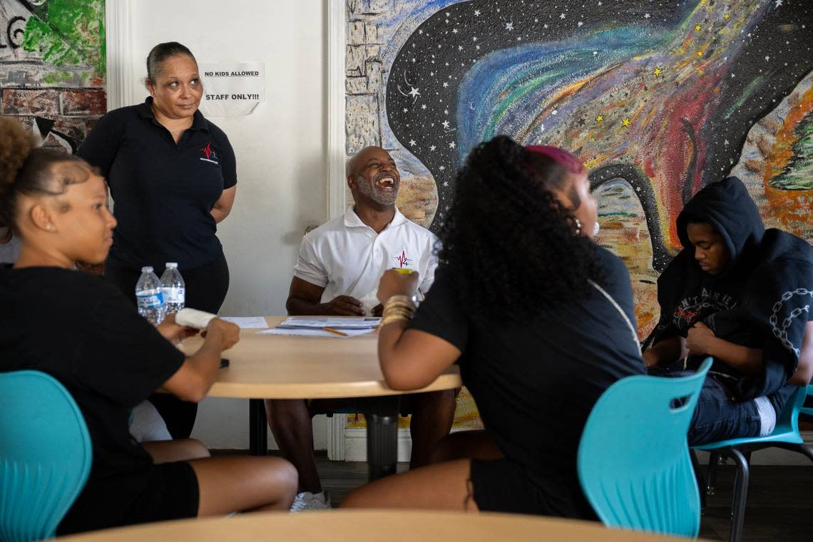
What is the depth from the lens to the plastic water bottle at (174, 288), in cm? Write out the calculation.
Edges: (169, 262), (177, 312)
Physical size across the line of sight ≈ 18.3 cm
Size in the image = √((177 − 169)² + (312 − 262)²) = 51 px
Focal length ≈ 770 px
Depth = focal length × physical size / size in the image = 770 × 18.3 / 51 = 276.3 cm
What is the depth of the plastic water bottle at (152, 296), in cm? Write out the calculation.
Edges: (143, 267), (156, 325)
Physical size across the line of sight ≈ 20.5 cm
Size in the image = √((156 − 143)² + (325 − 267)²) = 59 px
Depth = focal length × physical size / size in the image = 770 × 20.5 / 59 = 267.5 cm
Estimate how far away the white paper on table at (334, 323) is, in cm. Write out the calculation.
Edges: (282, 321), (378, 324)
Physical size across the line of sight ≈ 32.3 cm
Size in the image = √((378 − 282)² + (324 − 321)²) = 96 px
Depth = focal length × physical size / size in the image = 770 × 32.3 / 96 = 259.1 cm
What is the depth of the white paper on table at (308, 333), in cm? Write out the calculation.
Edges: (258, 331), (370, 333)
Physical size across the line of sight ≈ 34.8 cm
Size in the image = √((370 − 258)² + (333 − 331)²) = 112 px
Depth = focal length × physical size / size in the image = 770 × 34.8 / 112 = 239.2 cm
